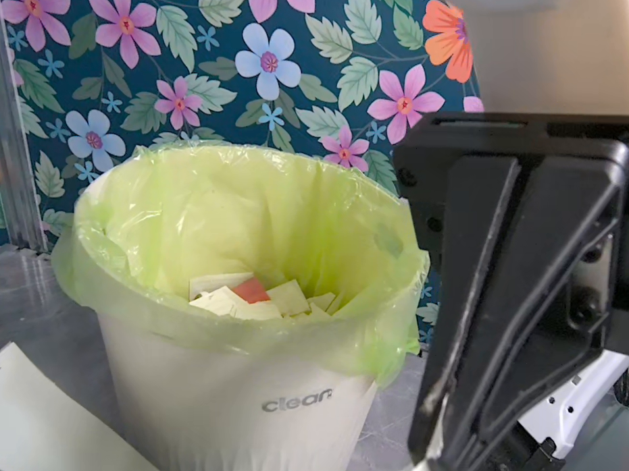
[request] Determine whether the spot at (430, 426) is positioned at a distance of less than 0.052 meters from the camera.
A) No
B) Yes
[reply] A) No
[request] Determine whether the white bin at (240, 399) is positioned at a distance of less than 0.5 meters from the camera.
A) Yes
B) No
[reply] A) Yes
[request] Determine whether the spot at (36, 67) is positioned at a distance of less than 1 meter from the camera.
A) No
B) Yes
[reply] B) Yes
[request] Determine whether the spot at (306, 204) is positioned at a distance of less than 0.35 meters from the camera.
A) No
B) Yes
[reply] A) No
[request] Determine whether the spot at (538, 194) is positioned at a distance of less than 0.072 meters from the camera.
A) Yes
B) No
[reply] B) No
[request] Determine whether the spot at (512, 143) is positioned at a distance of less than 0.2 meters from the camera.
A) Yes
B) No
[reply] A) Yes
